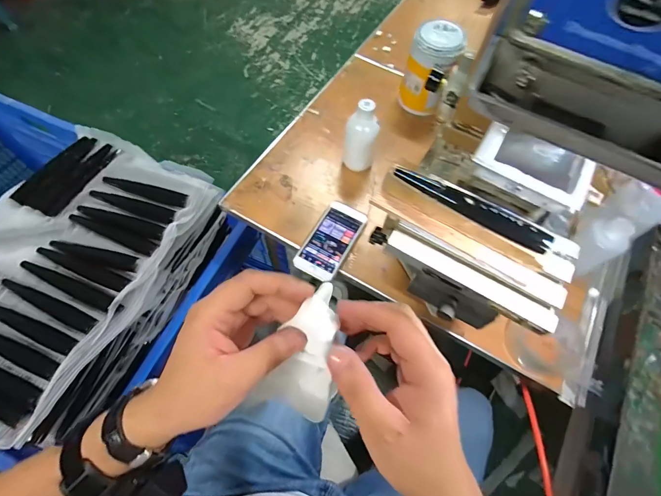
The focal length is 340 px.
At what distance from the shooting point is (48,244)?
589 mm

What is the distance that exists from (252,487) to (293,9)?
2.524 m

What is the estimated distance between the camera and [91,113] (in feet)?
5.491

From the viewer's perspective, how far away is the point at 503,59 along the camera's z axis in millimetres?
186

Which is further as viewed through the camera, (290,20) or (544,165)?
(290,20)

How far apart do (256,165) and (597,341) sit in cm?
69.5

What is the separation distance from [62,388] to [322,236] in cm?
44.7

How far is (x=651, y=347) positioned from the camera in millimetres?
476

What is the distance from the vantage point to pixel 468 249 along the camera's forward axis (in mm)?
387

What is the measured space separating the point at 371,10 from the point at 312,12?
1.195 feet

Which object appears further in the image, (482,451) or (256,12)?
(256,12)

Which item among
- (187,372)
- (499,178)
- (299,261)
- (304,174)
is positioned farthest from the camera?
(304,174)

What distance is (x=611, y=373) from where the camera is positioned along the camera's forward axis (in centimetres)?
50.7

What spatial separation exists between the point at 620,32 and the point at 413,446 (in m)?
0.240

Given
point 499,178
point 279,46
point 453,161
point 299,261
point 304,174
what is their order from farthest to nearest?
1. point 279,46
2. point 304,174
3. point 299,261
4. point 453,161
5. point 499,178

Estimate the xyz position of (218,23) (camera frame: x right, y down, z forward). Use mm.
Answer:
(-699, -1397, 2159)

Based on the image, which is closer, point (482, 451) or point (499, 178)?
point (499, 178)

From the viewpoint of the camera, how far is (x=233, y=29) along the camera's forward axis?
2040mm

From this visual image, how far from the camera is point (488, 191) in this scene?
1.534 ft

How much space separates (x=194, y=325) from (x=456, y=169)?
1.454 feet

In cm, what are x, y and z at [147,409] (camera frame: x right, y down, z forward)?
(-13.9, 12.2, 25.4)

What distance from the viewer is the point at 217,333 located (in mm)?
256

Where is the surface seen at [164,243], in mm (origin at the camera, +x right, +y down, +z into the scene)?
(-285, -7, 584)
